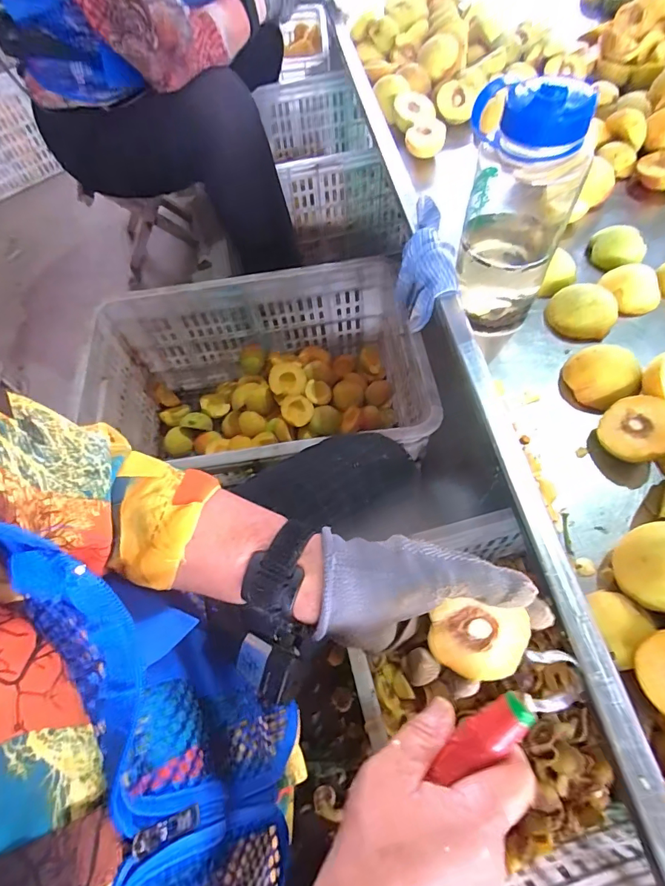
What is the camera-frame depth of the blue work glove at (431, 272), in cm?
50.5
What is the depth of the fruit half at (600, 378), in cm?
42.4
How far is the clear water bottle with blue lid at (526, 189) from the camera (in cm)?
41.4
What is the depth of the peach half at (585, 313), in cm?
46.7
